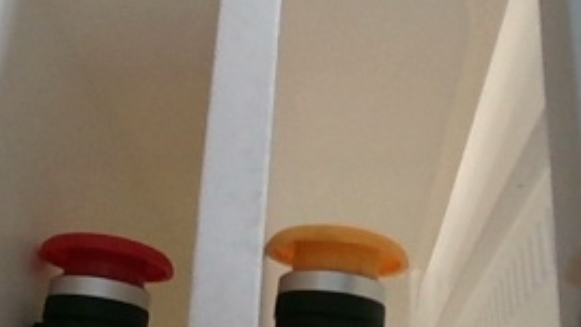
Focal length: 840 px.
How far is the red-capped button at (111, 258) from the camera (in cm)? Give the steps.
Actual span ≈ 3.8 cm
Endpoints: (38, 246), (172, 268)
Span in the image = √((172 − 38)² + (268 − 246)²) = 136 px
Distance = focal length × actual span / span in the image = 840 × 3.8 / 136 = 23.5 cm
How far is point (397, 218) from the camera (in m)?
0.36
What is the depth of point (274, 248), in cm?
22.9
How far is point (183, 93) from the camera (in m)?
0.28
